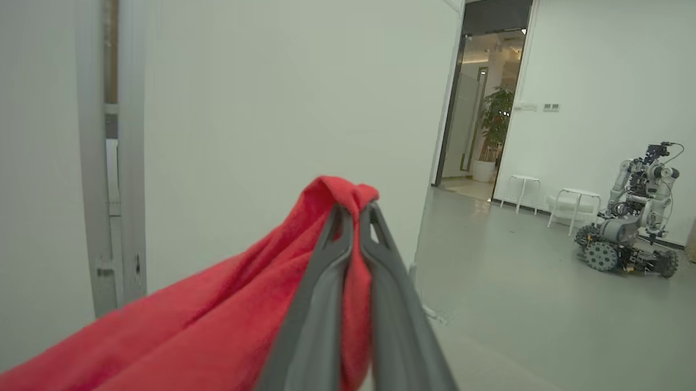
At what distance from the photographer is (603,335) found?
1.42 metres

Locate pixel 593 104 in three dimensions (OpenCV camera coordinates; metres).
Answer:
(2.654, -0.988, 3.017)

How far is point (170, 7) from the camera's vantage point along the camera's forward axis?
1.491 ft

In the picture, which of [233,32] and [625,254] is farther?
[625,254]

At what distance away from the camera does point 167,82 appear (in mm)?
480

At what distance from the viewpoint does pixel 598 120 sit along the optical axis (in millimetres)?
2988

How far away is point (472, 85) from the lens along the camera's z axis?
4117 millimetres

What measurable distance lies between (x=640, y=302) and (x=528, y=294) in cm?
74.7

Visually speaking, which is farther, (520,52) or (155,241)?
(520,52)

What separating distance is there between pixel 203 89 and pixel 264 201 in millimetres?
267

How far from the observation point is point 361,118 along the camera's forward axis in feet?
2.68

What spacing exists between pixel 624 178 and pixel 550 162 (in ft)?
3.86

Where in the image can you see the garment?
(206, 335)

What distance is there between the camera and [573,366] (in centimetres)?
118.4

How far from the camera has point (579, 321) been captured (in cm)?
152.6

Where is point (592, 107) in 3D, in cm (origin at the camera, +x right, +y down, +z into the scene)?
(265.3, -95.2, 302.6)

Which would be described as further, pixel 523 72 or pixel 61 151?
pixel 523 72

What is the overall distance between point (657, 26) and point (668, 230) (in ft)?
6.76
